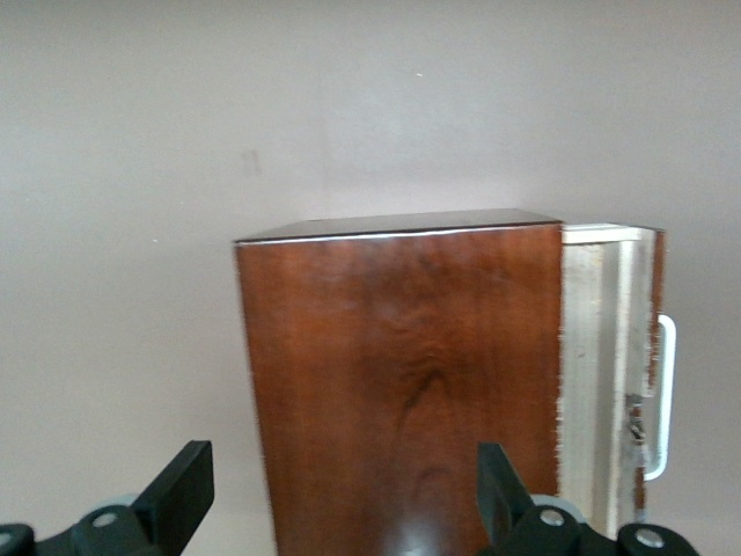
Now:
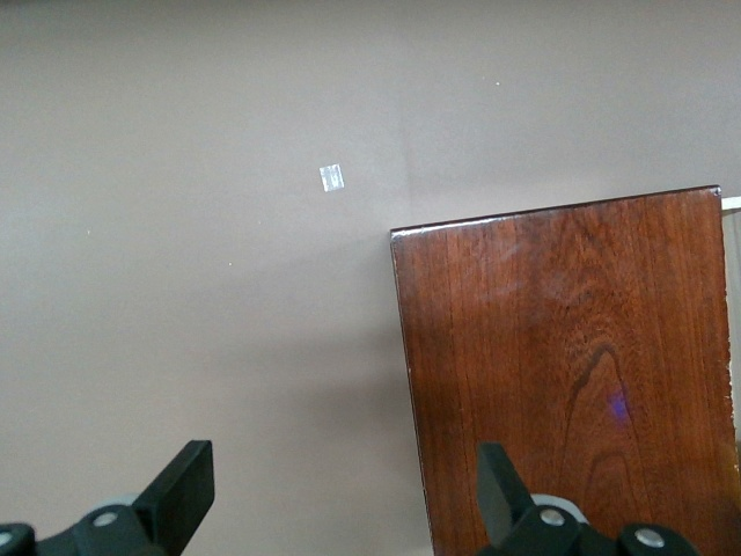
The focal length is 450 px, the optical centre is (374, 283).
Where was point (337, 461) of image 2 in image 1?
[250, 430]
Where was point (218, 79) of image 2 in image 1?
[142, 57]
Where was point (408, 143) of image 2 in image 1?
[325, 132]
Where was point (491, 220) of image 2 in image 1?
[327, 239]
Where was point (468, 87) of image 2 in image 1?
[389, 77]
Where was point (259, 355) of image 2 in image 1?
[182, 327]
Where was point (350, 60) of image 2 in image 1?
[270, 43]
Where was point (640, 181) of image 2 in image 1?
[564, 187]
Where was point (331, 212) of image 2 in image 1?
[249, 198]
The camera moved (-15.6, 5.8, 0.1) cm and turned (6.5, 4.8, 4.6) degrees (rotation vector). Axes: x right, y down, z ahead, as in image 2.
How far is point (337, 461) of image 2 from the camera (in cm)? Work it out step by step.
In image 1: (250, 430)
Lens distortion: small
With the camera's turn undone = (250, 430) rotated by (-6.5, -4.8, -4.6) degrees = (217, 506)
Disparity in x = 217 - 337 = -120 px
Pixels from centre = 217 - 374 = -157 px
Depth = (focal length * move right - pixels from centre * move ahead) / disparity = (450 * (-15.6) - (-157) * 0.1) / (-120) = (-7020 - (-15.7)) / (-120) = -7004.3 / (-120) = 58.4 cm
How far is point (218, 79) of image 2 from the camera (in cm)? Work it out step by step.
In image 1: (142, 57)
Lens distortion: small
With the camera's turn undone = (142, 57) rotated by (-6.5, -4.8, -4.6) degrees = (89, 129)
Disparity in x = 89 - 218 = -129 px
Pixels from centre = 89 - 374 = -285 px
Depth = (focal length * move right - pixels from centre * move ahead) / disparity = (450 * (-15.6) - (-285) * 0.1) / (-129) = (-7020 - (-28.5)) / (-129) = -6991.5 / (-129) = 54.2 cm
